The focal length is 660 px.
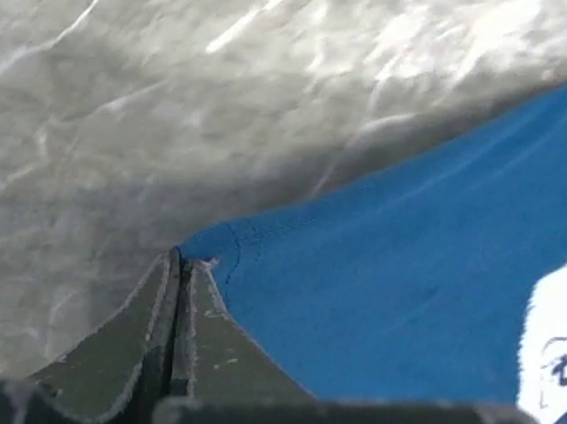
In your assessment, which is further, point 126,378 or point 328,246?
point 328,246

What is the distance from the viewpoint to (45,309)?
0.230 metres

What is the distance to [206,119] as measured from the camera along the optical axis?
0.246m

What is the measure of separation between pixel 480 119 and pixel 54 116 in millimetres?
210

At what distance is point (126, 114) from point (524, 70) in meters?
0.211

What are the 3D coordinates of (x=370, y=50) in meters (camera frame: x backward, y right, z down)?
(-0.281, 0.036, -0.068)

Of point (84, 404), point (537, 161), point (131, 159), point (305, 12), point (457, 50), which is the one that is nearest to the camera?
point (84, 404)

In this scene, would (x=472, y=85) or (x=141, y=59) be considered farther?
(x=472, y=85)

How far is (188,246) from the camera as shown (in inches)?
9.93

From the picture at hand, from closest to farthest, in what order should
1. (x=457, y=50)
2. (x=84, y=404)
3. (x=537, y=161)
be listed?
(x=84, y=404) < (x=457, y=50) < (x=537, y=161)

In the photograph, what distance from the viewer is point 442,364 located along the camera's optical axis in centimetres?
36.2

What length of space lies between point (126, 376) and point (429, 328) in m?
0.288

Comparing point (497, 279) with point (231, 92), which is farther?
point (497, 279)

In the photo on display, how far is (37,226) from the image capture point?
0.220 meters

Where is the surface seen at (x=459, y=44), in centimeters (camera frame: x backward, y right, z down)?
(-30.9, 8.0, -7.8)

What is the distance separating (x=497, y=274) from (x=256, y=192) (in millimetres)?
167

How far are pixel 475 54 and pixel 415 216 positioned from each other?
0.267 feet

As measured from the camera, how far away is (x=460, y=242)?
0.346 meters

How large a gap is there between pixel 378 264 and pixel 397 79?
0.087 metres

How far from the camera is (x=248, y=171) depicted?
0.862 feet

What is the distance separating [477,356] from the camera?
1.242 ft

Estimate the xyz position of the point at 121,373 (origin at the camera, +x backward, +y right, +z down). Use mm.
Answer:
(-81, -20, 20)

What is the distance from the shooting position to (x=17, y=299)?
0.731 ft
